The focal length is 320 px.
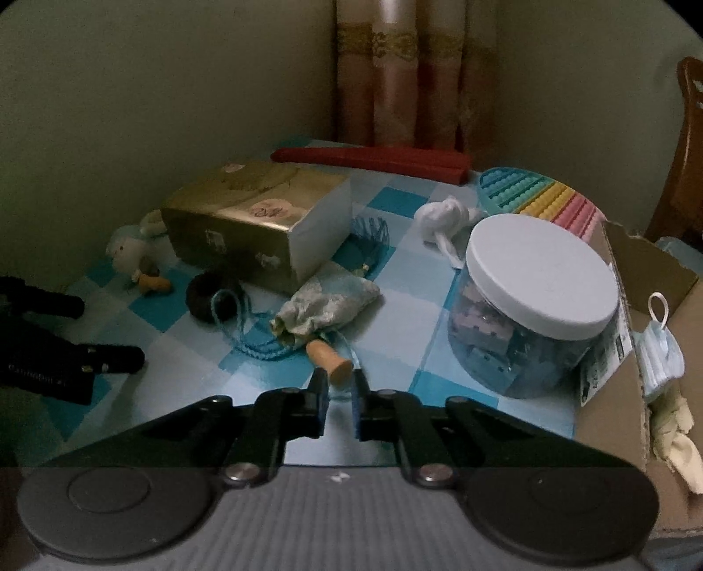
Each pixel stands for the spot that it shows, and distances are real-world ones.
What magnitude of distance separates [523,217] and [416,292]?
0.098 meters

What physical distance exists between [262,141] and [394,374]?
17.35 inches

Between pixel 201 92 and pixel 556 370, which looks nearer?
pixel 556 370

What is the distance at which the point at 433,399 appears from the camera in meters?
0.181

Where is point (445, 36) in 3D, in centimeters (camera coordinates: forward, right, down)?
(42.7, 19.1, -48.1)

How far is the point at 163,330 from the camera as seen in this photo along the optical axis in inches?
8.66

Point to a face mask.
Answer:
(658,356)

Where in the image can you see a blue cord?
[263,355]

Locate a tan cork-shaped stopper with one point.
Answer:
[327,356]

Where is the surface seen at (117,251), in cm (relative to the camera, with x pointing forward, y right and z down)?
(23.3, -19.1, -4.3)

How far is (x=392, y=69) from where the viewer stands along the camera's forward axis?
43.4 centimetres

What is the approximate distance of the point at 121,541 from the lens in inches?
1.20

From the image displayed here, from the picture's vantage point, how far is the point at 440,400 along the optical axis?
179 mm

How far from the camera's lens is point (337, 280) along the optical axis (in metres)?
0.225

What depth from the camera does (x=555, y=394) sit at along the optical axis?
174mm

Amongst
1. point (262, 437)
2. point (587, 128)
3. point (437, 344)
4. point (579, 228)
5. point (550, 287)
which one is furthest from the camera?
point (587, 128)

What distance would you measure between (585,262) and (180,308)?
28.8cm

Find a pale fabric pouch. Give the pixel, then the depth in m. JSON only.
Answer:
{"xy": [327, 305], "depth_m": 0.209}

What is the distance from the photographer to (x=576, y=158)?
2.643ft

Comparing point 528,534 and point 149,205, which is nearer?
point 528,534

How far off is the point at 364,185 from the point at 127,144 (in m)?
0.287

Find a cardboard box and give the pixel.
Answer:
(619,376)

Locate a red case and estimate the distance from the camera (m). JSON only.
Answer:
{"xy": [373, 160], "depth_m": 0.412}
